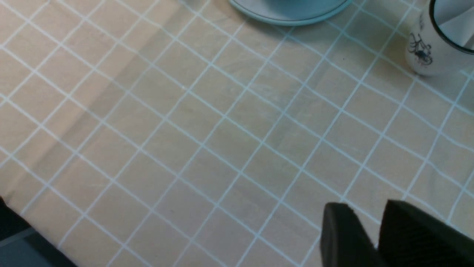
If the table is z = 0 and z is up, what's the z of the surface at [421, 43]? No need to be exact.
Its height is 5 cm.
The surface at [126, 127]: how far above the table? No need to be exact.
Its height is 0 cm.
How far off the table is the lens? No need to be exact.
The camera is at 33 cm.
